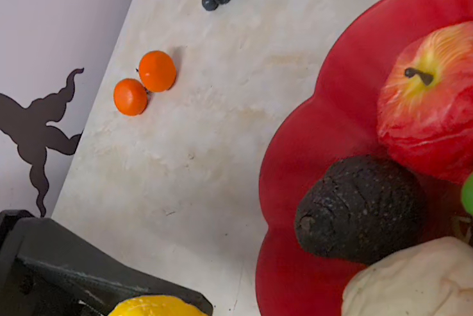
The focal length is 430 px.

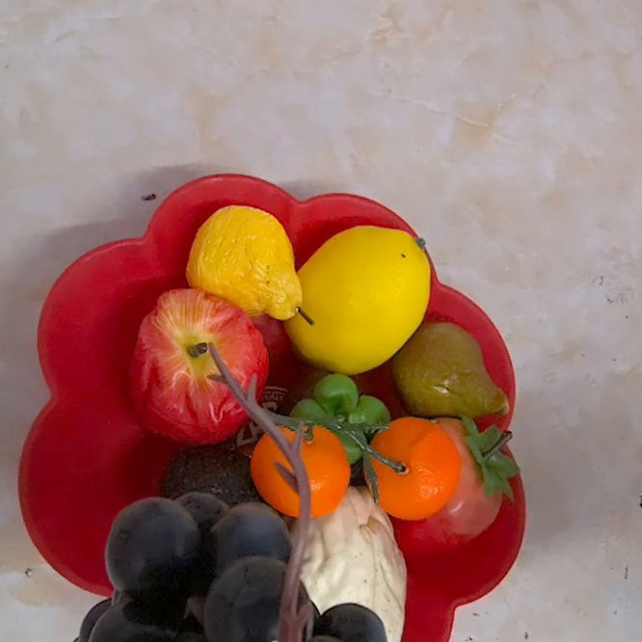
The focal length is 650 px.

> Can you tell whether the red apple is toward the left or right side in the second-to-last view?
right
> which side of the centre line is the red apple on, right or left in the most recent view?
left
